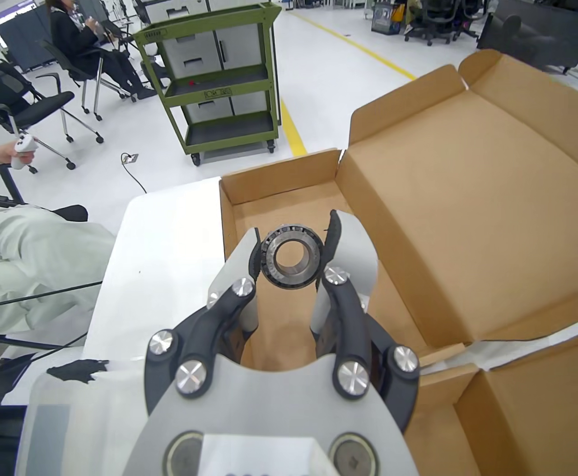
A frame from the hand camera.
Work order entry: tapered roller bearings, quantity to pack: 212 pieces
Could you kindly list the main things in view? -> Gripper, bearing, cardboard boxes, white table, green cart, chairs, people
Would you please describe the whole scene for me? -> A two-fingered gripper holds a round metal bearing above an open brown cardboard box, with part of another box at the lower right. Behind the white work surface there is a green wheeled cart on a pale floor with a yellow line. Office chairs and seated people can be seen around the edges of the room.
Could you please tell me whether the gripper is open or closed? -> Partly open, around a bearing
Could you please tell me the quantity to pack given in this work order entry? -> The quantity to pack is 212 pieces.
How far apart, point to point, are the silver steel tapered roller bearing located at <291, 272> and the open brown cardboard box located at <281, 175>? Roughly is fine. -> approx. 28 centimeters
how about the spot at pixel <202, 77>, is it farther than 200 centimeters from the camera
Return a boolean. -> false
